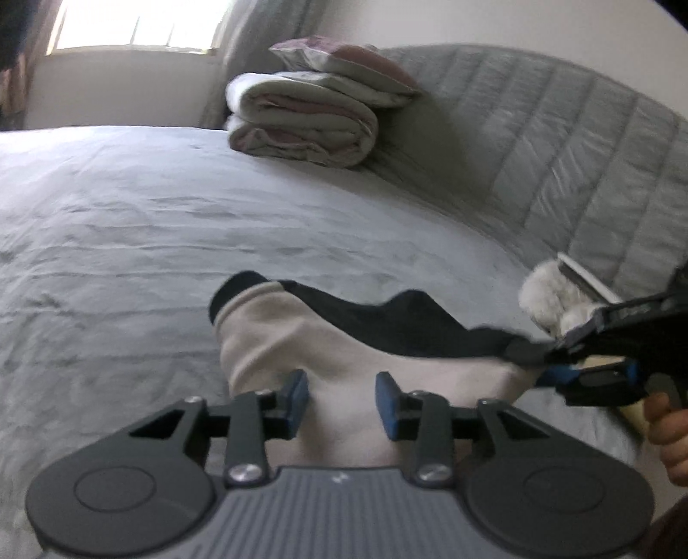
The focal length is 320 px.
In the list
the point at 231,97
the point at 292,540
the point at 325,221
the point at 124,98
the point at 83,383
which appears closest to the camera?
the point at 292,540

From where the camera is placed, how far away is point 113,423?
140 mm

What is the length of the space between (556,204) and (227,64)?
7.086 feet

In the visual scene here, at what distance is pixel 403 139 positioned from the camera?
1091mm

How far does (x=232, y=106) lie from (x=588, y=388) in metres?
1.237

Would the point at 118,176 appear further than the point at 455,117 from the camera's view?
No

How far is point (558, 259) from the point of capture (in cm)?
52.9

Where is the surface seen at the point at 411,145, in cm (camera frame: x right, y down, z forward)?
(23.7, -48.0, 106.2)

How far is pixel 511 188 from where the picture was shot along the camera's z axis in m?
0.769

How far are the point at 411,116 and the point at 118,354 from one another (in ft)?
3.918

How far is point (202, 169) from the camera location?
2.103ft

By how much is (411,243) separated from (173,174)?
0.494 m

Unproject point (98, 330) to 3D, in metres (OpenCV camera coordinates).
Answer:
(-0.188, 0.036, 0.193)

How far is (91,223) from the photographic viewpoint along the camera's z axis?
319 mm

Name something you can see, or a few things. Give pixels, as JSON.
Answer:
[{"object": "cream-and-black garment", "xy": [344, 357]}]

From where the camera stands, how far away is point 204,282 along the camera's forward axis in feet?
0.975

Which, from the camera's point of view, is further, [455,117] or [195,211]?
[455,117]

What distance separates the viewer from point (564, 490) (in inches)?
1.69
